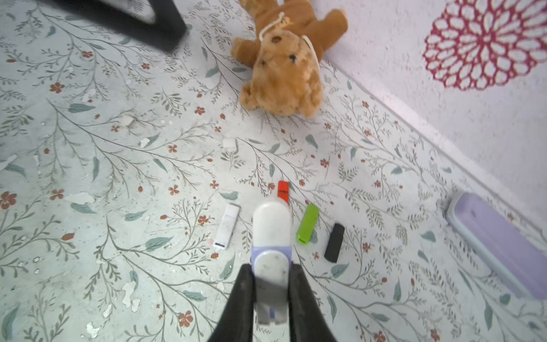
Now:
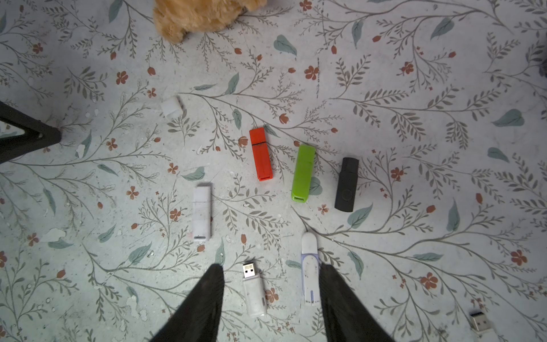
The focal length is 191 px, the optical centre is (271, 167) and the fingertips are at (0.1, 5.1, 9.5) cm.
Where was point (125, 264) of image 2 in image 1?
[139, 248]
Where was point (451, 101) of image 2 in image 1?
[399, 213]
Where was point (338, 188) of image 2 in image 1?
[328, 243]
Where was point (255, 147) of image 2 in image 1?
[280, 193]
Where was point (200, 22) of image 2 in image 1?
[274, 108]
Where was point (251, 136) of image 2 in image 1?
[278, 185]
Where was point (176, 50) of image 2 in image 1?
[244, 113]
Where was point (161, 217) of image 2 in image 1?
[190, 218]
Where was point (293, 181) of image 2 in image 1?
[299, 227]
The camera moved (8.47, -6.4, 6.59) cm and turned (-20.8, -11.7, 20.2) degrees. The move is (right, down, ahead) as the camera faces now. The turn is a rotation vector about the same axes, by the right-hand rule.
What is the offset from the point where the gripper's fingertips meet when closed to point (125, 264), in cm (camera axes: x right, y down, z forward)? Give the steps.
In image 1: (139, 248)
Lens distortion: small
Without the rotation = (139, 248) rotated by (20.8, 11.7, -20.2) degrees = (217, 198)
Parallax in x = 217 − 125 = 92 px
Pixels from centre = 217 − 271 = -54 px
Depth = (focal length × move right − pixels from centre × move ahead) / parallax = (191 × 8.47 − (-54) × 6.59) / 92 = (1617.77 − (-355.86)) / 92 = 1973.63 / 92 = 21.5 cm
Right of the camera ≈ -16.5 cm
Down from the camera ≈ 10.2 cm
Offset = (right, down, depth) − fingertips = (-16.5, 10.2, 21.5) − (0.1, 5.1, 9.5) = (-16.6, 5.1, 12.0) cm
If I closed now, would that point be between the fingertips? no
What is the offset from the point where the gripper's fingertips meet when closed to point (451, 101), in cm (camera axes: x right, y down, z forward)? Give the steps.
In image 1: (399, 213)
Lens distortion: small, but non-square pixels can throw off triangulation
Estimated depth ≈ 21.3 cm
Right of the camera ≈ 20.2 cm
Down from the camera ≈ -6.9 cm
Offset = (right, down, depth) − fingertips = (20.2, -6.9, 21.3) − (0.1, 5.1, 9.5) = (20.1, -12.0, 11.8) cm
If I closed now, would that point be between the fingertips? no
